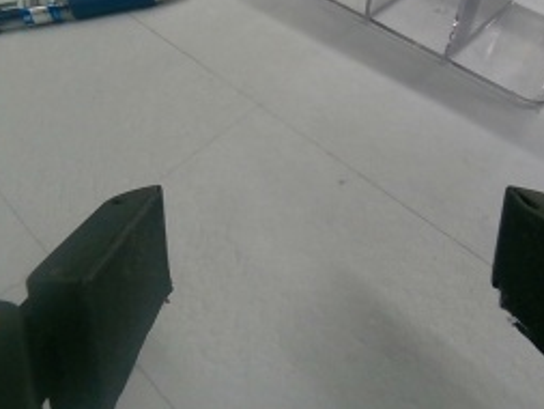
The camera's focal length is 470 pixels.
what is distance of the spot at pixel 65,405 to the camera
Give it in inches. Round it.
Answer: 3
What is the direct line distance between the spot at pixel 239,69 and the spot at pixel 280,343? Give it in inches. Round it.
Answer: 5
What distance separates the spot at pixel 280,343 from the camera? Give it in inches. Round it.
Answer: 5
